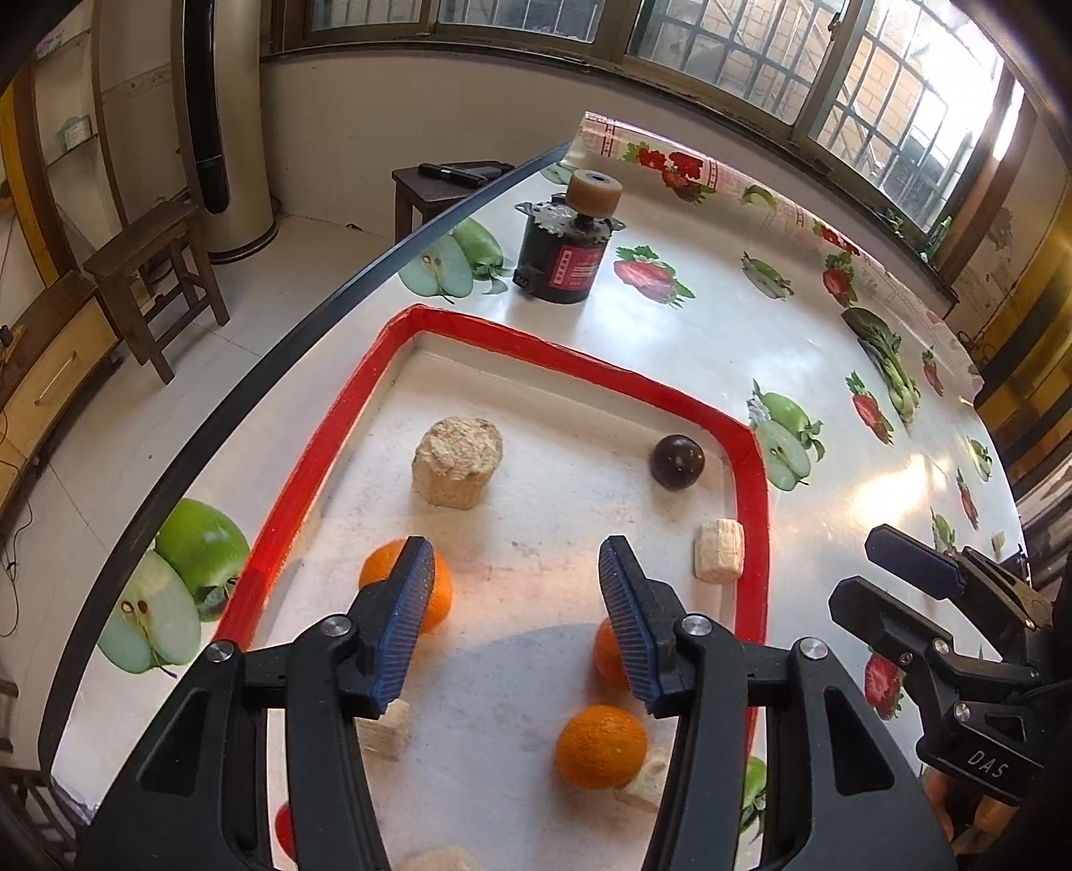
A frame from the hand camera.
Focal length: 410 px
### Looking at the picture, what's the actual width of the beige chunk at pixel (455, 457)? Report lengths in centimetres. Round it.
3cm

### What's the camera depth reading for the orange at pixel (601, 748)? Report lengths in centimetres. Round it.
11cm

